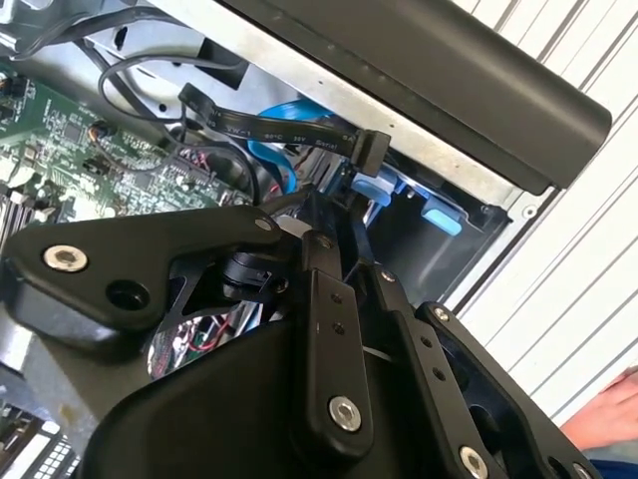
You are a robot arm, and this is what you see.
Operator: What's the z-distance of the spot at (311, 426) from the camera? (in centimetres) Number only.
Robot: 6.2
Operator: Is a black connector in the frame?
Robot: yes
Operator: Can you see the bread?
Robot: no
